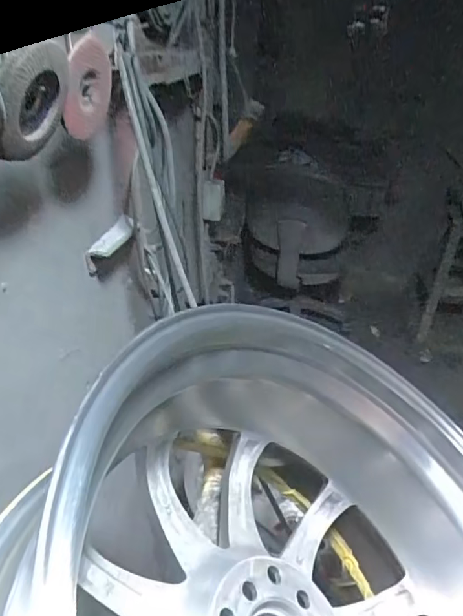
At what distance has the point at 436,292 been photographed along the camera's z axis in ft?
6.31

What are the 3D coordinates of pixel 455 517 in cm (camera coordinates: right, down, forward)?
(23.1, 21.7, 50.4)

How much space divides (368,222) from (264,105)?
2.421 feet

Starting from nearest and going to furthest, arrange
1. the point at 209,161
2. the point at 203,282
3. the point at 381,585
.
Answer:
the point at 381,585 < the point at 209,161 < the point at 203,282

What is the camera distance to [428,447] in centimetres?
51.5

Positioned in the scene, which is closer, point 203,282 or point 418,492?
point 418,492

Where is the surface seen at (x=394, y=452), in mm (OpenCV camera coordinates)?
(174, 155, 523)

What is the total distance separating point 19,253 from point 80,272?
0.13 m

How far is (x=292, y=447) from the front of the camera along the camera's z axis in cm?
54.4

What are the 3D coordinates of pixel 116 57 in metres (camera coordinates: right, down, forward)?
(-0.132, -0.288, 0.562)

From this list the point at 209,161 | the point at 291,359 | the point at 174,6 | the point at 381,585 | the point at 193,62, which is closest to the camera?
the point at 291,359

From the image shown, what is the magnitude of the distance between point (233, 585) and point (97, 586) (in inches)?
4.35

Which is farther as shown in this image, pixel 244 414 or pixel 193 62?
pixel 193 62

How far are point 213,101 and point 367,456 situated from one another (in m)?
0.91

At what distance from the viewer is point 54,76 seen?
39.5 centimetres

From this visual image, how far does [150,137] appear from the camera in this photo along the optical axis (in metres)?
0.67

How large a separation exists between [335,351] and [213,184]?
0.78m

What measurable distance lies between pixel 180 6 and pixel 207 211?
17.43 inches

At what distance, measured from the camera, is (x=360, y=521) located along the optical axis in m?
0.60

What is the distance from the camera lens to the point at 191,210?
3.923 ft

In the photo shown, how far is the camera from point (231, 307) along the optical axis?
1.415ft

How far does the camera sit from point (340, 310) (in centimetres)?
211.4
